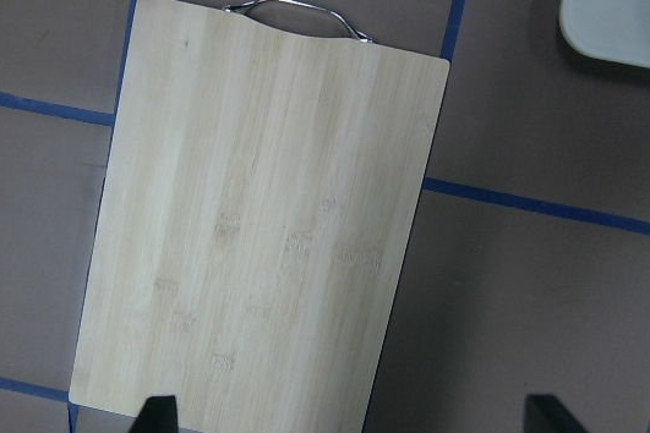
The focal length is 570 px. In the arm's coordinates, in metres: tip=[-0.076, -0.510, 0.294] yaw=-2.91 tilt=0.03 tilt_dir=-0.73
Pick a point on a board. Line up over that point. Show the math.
Board: pixel (269, 149)
Spot straight below the gripper: (327, 249)
Error right in the image ≈ -0.043 m
Error up in the image ≈ 0.079 m
Image right, in the arm's axes = (cos(yaw), sin(yaw)) = (cos(-2.91), sin(-2.91)) = (-0.973, -0.230)
Image up, in the arm's axes = (-sin(yaw), cos(yaw)) = (0.230, -0.973)
Move = error right × image right + error up × image up = -0.043 × (-0.973, -0.230) + 0.079 × (0.230, -0.973) = (0.060, -0.067) m
New position = tip + move = (-0.076, -0.510) + (0.060, -0.067) = (-0.016, -0.577) m
Length of the move = √(0.060² + (-0.067)²) = 0.090 m
Lined up before moving (within 0.02 m)? 0.090 ≥ 0.02, so no
